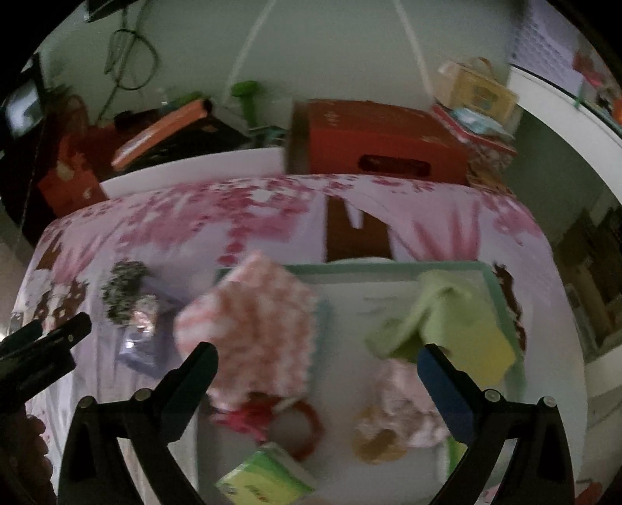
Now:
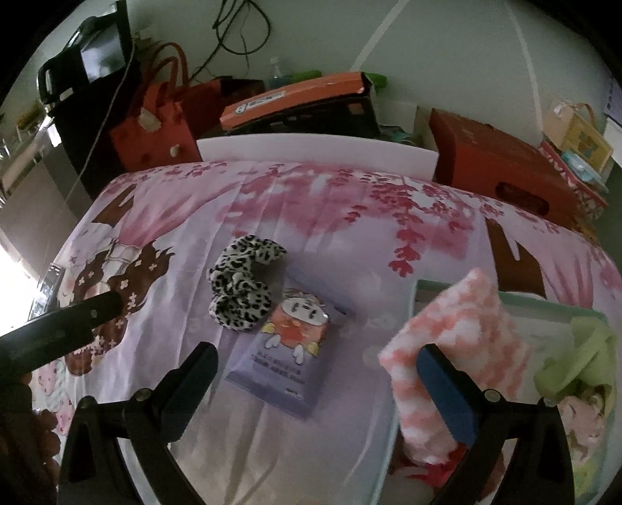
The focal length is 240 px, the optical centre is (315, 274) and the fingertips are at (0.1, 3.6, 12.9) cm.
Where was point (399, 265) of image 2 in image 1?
[226, 259]
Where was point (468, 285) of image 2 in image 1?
[246, 267]
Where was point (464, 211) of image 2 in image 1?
[302, 195]
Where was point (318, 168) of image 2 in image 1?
[185, 188]
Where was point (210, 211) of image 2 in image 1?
[109, 245]
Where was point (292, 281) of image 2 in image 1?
[144, 288]
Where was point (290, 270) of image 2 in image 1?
[147, 280]
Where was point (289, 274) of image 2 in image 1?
[145, 283]
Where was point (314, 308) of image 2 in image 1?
[152, 303]
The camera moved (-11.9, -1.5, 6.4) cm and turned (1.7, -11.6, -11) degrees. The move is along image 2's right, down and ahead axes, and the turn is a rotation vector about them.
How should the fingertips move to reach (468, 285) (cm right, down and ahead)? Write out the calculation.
Match in image 1: (246, 267)
Lens distortion: too large to triangulate
Estimated depth ≈ 13.6 cm
Right of the camera ≈ 10.2 cm
Down from the camera ≈ 0.7 cm
From the fingertips = (right, down, depth) − fingertips = (10.2, 0.7, 13.6) − (0.1, 3.6, 12.9) = (10.1, -2.9, 0.7) cm
If I closed now, would that point be between the fingertips? no
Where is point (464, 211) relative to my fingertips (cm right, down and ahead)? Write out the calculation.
Match in image 1: (302, 195)
Lens distortion: too large to triangulate
Estimated depth ≈ 25.0 cm
Right of the camera ≈ 18.7 cm
Down from the camera ≈ -7.9 cm
From the fingertips = (right, down, depth) − fingertips = (18.7, -7.9, 25.0) − (0.1, 3.6, 12.9) = (18.6, -11.5, 12.1) cm
If I closed now, would that point be between the fingertips? no
